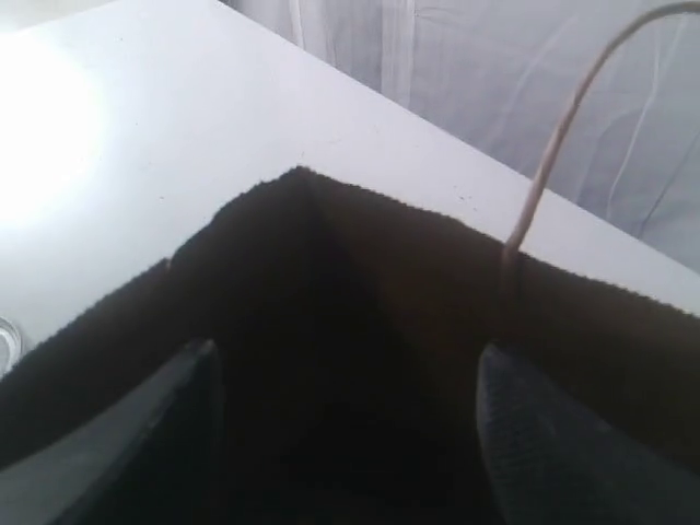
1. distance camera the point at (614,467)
7.2 cm
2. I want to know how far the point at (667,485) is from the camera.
6.8 cm
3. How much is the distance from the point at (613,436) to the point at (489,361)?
3.1 cm
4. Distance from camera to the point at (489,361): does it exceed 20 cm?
No
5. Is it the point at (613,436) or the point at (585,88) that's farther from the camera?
The point at (585,88)
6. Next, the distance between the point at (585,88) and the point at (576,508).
59.0 cm
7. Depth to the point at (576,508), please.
7.3 cm
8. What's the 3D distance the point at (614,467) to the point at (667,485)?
0.6 cm
